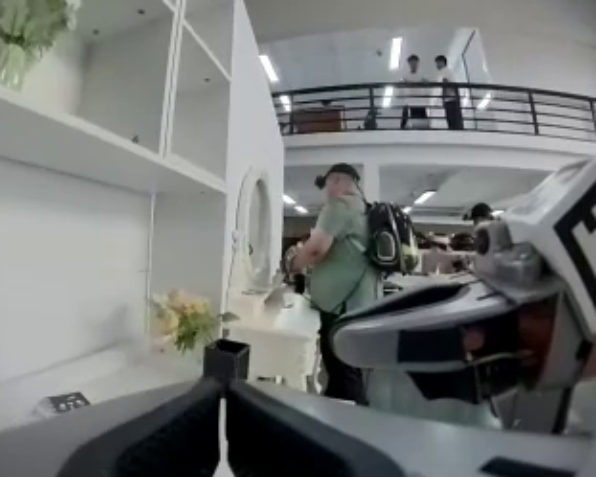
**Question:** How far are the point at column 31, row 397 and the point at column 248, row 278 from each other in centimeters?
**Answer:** Somewhere around 125.3 centimetres.

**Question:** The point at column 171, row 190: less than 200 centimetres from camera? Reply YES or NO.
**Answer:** YES

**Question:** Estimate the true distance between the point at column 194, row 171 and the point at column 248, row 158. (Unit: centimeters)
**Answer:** Roughly 114.2 centimetres.

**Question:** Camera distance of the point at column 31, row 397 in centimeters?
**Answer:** Its depth is about 36.8 centimetres.

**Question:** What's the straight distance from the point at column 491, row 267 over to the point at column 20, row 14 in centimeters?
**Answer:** It comes to 61.3 centimetres.

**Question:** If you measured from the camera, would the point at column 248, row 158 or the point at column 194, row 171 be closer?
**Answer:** The point at column 194, row 171, I think.

